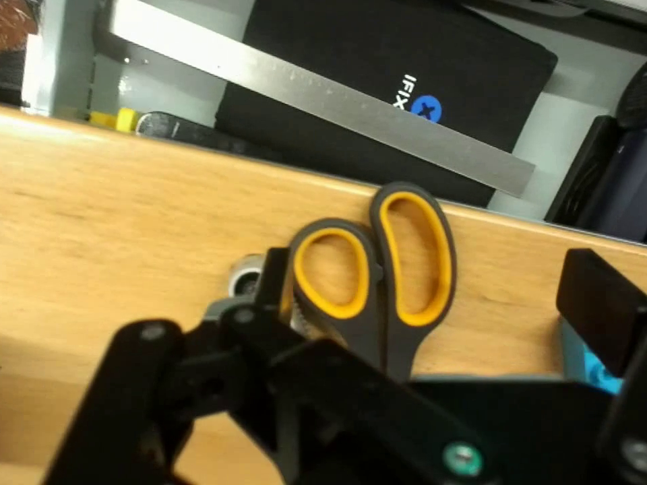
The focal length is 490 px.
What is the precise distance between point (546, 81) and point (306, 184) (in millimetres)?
244

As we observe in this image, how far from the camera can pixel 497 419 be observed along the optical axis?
84mm

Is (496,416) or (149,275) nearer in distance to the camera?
(496,416)

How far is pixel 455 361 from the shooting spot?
263 millimetres

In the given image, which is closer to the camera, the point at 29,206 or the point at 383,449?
the point at 383,449

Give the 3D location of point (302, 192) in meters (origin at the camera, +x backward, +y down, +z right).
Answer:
(-0.225, -0.023, -0.010)

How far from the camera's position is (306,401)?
88mm

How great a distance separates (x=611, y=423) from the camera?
0.07 meters

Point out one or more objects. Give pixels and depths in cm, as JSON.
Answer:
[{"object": "scissors", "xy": [404, 337], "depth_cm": 22.5}]

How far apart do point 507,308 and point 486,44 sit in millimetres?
204

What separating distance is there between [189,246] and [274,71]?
15.6 centimetres

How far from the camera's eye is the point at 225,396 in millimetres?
116

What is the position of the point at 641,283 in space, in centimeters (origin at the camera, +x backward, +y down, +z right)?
(-26.6, 2.3, 17.5)

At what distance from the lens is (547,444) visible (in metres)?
0.08

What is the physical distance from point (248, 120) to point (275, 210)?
0.15 m

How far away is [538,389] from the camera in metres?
0.09

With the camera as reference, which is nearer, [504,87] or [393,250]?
[393,250]

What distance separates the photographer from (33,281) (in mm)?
225
